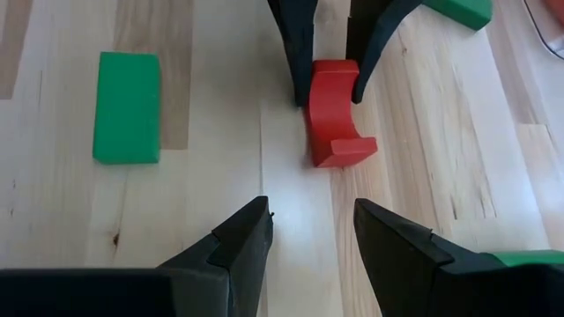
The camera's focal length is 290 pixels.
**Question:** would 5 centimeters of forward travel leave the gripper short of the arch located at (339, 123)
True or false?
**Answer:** True

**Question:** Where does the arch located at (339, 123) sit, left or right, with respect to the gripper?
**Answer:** right

